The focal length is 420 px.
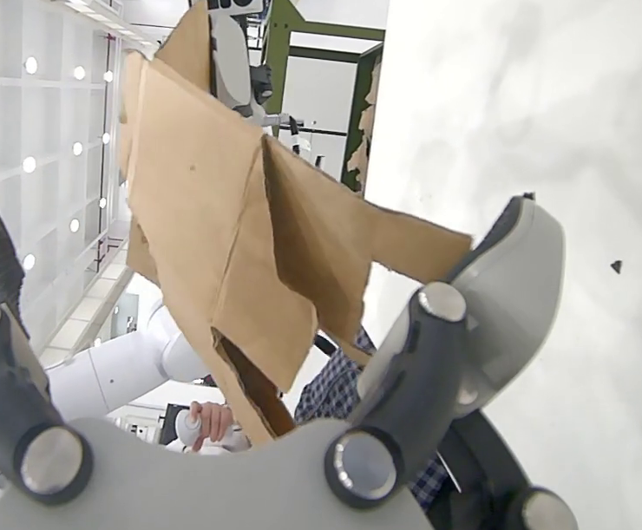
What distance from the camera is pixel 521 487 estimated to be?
89 mm

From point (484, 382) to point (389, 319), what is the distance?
1.716 ft

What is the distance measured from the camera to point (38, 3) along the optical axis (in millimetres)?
4079

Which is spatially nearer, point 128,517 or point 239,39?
point 128,517

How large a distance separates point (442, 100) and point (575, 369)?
0.300 m

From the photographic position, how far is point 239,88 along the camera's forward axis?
23.5cm

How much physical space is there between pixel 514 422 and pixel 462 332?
0.337m

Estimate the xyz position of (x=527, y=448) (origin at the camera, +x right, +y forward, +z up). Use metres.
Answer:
(0.151, 0.368, -0.135)

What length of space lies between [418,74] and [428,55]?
1.20 inches

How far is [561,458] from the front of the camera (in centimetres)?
33.5

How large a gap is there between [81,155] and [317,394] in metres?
6.514

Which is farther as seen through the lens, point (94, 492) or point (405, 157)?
point (405, 157)

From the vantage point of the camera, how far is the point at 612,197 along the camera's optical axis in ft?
0.939

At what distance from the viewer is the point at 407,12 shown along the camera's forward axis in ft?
1.825

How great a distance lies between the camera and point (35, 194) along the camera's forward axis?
16.174 ft

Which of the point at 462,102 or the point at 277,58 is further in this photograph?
the point at 277,58

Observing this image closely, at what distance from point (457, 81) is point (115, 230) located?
751.5 cm

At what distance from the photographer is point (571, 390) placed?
1.075 ft

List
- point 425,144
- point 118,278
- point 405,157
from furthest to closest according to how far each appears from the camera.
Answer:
1. point 118,278
2. point 405,157
3. point 425,144

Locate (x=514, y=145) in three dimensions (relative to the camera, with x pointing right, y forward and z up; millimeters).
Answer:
(162, 370, 101)

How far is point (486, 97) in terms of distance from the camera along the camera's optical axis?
0.403 meters

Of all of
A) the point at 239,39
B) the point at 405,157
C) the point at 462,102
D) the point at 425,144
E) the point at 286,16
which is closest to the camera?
the point at 239,39

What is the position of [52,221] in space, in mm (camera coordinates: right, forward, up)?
(-3914, 5405, 549)
